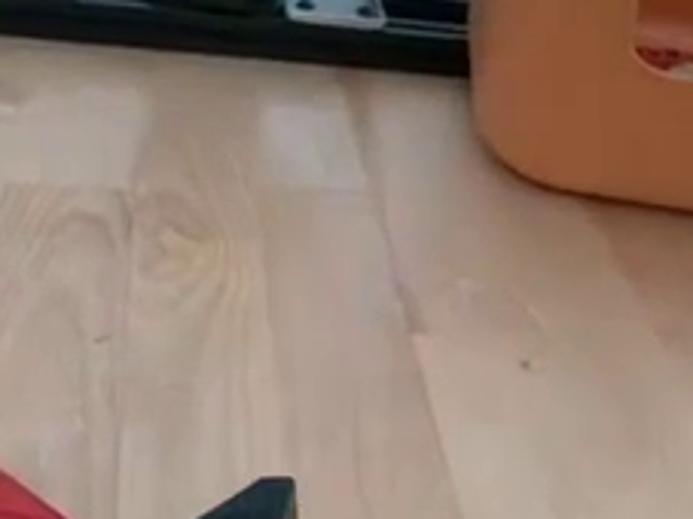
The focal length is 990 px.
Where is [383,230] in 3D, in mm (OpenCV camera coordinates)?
(15, -10, 380)

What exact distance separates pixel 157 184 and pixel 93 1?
12.6 centimetres

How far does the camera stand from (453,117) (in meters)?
0.467

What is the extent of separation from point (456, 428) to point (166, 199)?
146 mm

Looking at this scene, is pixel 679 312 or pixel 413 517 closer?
pixel 413 517

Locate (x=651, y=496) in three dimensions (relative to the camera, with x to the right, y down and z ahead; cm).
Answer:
(9.0, 7.0, 28.2)

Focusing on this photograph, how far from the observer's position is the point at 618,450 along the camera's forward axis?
29.6 centimetres

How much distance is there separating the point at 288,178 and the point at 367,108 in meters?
0.078

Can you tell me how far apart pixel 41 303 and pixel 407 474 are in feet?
0.419

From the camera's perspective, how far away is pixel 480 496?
273mm

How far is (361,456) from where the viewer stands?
0.919 ft

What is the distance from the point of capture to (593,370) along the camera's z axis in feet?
1.073

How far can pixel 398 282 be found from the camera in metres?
0.353

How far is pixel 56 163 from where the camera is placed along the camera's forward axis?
384 mm

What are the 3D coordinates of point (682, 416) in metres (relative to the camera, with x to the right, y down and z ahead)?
(0.110, 0.051, 0.314)

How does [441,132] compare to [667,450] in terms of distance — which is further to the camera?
[441,132]

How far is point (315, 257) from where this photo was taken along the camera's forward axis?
35.8cm

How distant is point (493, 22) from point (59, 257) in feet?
0.616

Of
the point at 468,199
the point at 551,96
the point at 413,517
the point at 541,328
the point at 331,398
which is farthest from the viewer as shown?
the point at 468,199

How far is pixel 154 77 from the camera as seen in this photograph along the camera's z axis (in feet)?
1.484

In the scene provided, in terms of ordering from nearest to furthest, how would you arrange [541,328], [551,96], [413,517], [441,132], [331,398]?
[413,517]
[331,398]
[541,328]
[551,96]
[441,132]

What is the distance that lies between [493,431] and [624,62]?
0.146 meters

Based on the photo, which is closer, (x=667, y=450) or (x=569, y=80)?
(x=667, y=450)
